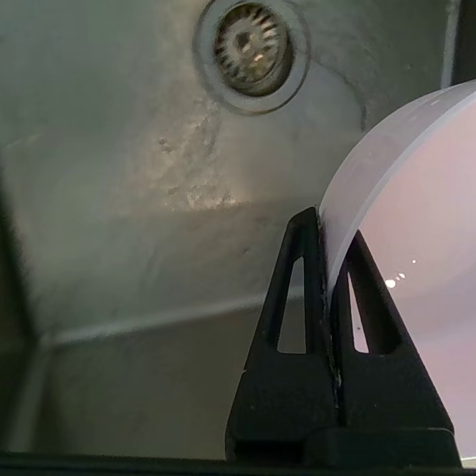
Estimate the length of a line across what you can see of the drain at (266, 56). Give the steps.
Physical span ≈ 11.5 cm
Opposite edges: (195, 56), (308, 56)
Span in pixels = 308 − 195 = 113 px
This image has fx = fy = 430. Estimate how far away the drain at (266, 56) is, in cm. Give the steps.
Distance = focal length × physical span ÷ span in pixels = 430 × 11.5 ÷ 113 = 43.8 cm
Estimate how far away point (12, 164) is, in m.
0.36
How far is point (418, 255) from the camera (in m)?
0.18
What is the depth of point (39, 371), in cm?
39.5
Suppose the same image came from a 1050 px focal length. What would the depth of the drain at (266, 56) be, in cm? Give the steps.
Distance = focal length × physical span ÷ span in pixels = 1050 × 11.5 ÷ 113 = 106.9 cm
